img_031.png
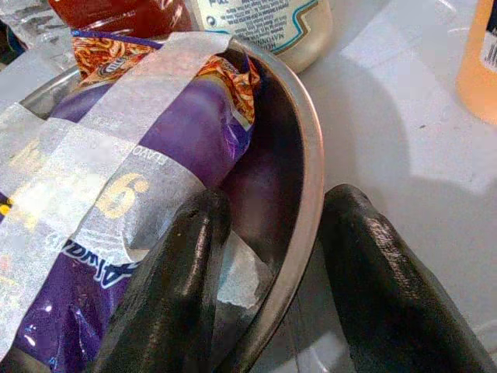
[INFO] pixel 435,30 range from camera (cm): 14.5
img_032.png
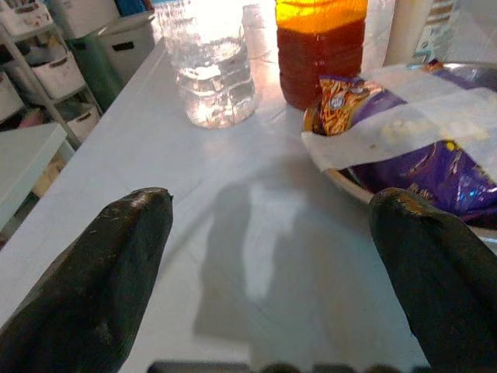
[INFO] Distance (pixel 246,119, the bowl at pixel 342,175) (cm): 13.3
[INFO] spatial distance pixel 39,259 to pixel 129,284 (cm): 14.5
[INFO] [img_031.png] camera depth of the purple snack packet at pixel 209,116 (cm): 11.2
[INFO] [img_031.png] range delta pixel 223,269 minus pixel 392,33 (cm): -5.6
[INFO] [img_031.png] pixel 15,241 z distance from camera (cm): 9.8
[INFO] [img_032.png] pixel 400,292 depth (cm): 8.2
